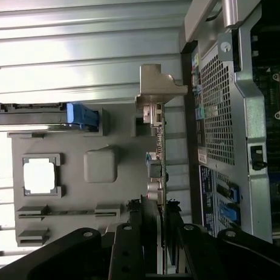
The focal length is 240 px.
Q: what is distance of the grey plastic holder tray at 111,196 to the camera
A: 14 inches
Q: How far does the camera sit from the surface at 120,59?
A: 14 inches
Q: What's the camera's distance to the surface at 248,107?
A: 7 inches
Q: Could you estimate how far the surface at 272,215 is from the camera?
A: 13 inches
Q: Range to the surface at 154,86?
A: 5 inches
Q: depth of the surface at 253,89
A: 8 inches
